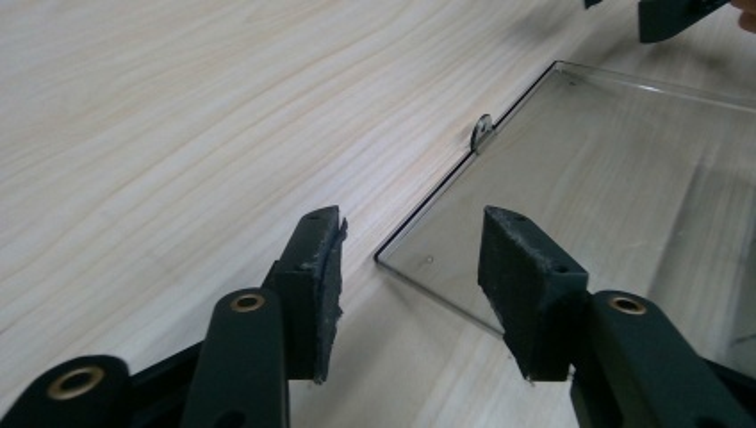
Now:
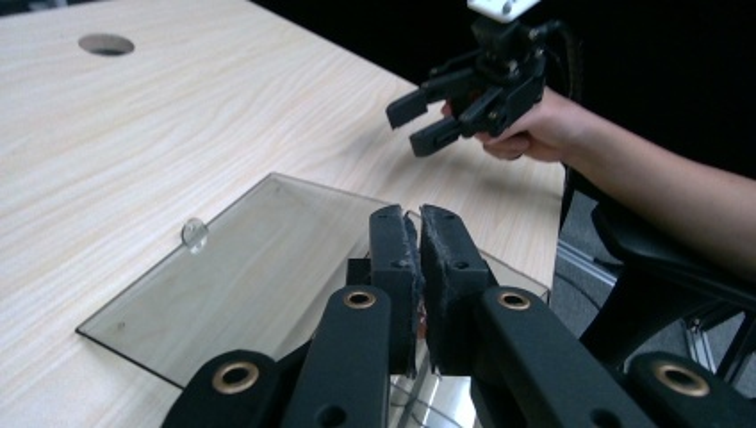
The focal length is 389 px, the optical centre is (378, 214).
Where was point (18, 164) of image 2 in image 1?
[257, 35]
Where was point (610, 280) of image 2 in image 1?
out of view
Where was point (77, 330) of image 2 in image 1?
[375, 258]
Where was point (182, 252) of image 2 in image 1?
[473, 162]
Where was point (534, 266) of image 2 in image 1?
out of view
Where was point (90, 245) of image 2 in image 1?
[357, 141]
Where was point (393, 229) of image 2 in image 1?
on the gripper
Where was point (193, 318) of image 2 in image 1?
hidden
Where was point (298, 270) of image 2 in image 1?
[632, 201]
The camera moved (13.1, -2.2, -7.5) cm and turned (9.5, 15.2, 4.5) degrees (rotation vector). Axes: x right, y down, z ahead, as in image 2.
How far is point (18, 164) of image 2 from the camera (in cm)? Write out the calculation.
In image 1: (257, 35)
Lens distortion: small
Without the rotation = (257, 35) rotated by (-9.5, -15.2, -4.5) degrees = (130, 105)
Parallax in x = 130 - 18 = 112 px
Pixels from centre = 130 - 378 = -248 px
Depth = (focal length * move right - pixels from centre * move ahead) / parallax = (389 * 13.1 - (-248) * (-7.5)) / 112 = (5095.9 - 1860) / 112 = 3235.9 / 112 = 28.9 cm
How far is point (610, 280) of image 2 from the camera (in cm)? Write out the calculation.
In image 1: out of view, so can't triangulate
Depth: about 136.5 cm
